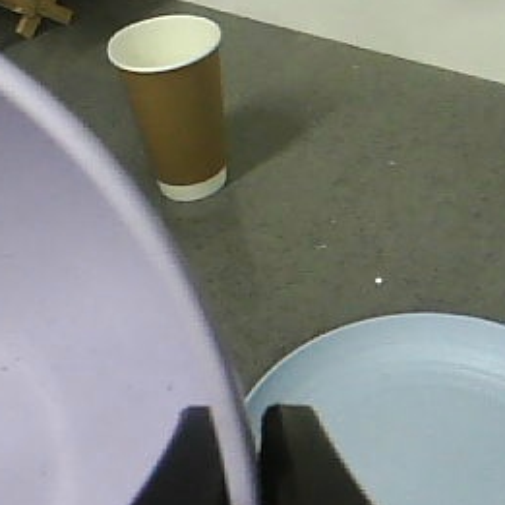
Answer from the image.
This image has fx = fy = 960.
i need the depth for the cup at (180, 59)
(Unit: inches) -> 30.0in
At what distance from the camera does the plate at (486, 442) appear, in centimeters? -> 53.4cm
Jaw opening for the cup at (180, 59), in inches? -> 2.7in
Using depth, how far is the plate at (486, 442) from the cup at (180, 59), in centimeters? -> 39.0cm
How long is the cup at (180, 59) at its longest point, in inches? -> 5.7in
